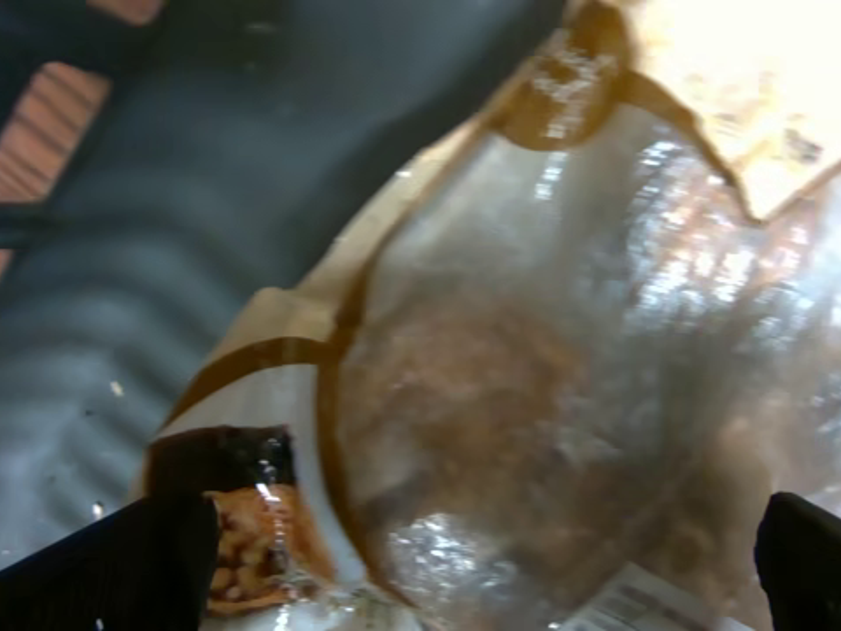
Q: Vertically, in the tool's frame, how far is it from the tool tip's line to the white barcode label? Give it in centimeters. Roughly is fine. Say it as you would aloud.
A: down two centimetres
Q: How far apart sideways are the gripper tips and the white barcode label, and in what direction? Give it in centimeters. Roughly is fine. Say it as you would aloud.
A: right three centimetres
